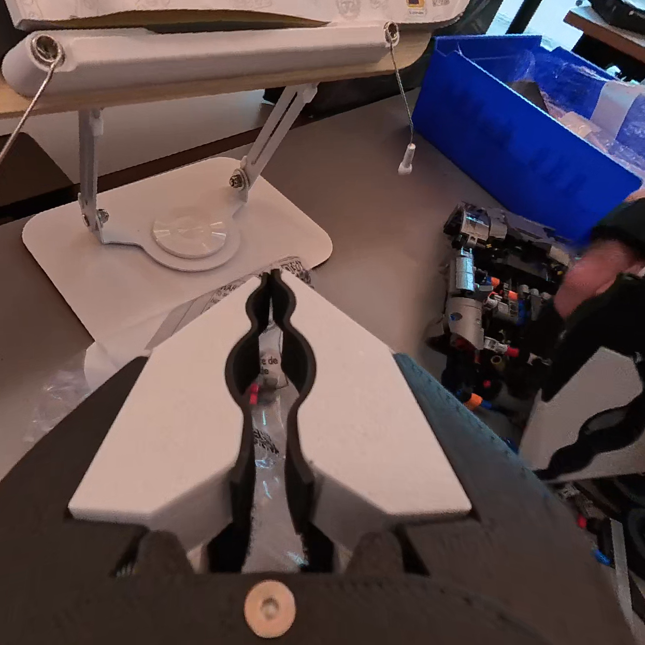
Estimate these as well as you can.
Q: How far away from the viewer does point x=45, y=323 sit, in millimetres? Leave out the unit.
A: 267
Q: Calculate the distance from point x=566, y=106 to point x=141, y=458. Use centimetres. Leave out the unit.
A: 71.2
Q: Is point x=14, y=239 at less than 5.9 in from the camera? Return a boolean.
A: False
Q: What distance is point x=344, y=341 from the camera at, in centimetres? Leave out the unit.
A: 10.1
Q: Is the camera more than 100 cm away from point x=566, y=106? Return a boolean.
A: False
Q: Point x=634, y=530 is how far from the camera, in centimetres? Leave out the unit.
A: 29.1
